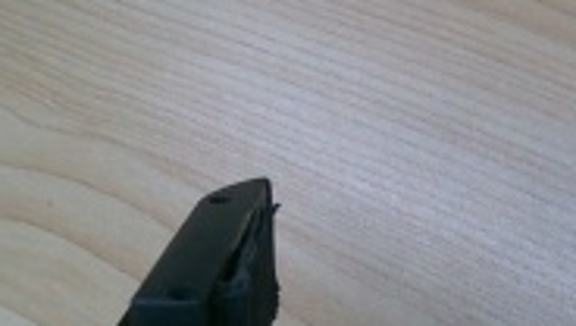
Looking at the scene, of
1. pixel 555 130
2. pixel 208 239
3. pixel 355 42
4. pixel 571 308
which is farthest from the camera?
pixel 355 42

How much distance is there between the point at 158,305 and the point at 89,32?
0.490 feet

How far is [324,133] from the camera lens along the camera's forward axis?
0.17 meters

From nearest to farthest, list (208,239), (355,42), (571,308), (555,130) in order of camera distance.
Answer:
1. (208,239)
2. (571,308)
3. (555,130)
4. (355,42)

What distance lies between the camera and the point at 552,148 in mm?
149

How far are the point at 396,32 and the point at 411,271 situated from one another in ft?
0.22

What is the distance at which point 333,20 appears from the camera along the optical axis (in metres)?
0.18

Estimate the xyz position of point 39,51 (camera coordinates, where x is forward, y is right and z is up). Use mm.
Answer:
(203, -69, 31)

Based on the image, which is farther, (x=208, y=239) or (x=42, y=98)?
(x=42, y=98)

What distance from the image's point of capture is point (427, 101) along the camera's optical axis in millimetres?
164

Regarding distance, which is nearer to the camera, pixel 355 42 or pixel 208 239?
pixel 208 239

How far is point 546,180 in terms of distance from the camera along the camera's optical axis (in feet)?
0.48

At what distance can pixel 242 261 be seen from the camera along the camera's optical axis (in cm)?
8.1

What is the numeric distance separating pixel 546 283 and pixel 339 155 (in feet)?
0.18

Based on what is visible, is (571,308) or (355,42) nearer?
(571,308)

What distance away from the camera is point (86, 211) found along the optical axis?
0.561 ft

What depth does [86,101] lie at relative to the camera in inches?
7.44

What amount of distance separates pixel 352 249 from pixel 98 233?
0.06 meters

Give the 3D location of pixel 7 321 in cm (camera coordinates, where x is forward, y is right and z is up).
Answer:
(16.1, -6.2, -3.6)

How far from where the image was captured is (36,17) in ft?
0.69

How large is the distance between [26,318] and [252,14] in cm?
9.5

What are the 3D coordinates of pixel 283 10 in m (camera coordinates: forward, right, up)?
(0.189, -0.001, 0.041)

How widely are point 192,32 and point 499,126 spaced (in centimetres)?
8.8
